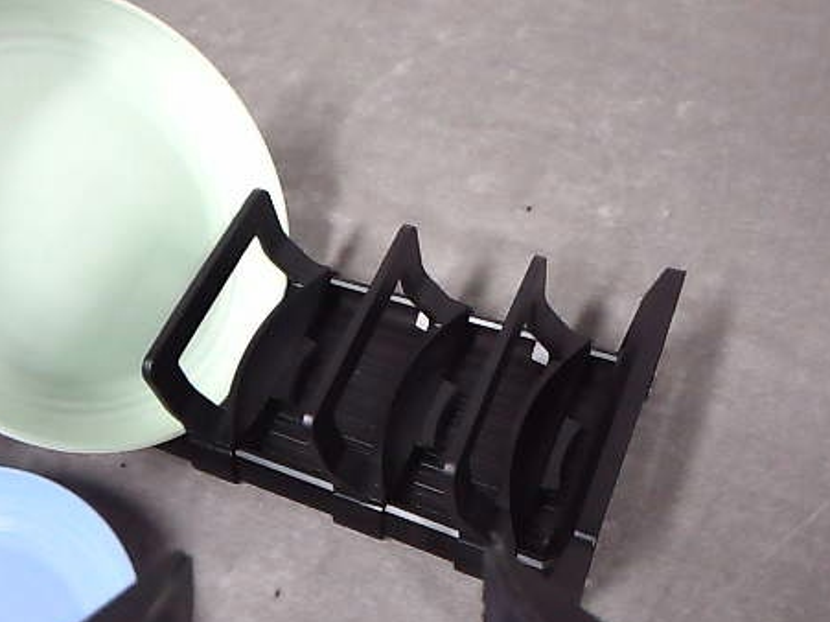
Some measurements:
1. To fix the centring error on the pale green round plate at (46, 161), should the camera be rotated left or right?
Left.
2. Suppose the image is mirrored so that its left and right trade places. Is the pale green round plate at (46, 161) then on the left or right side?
Right.
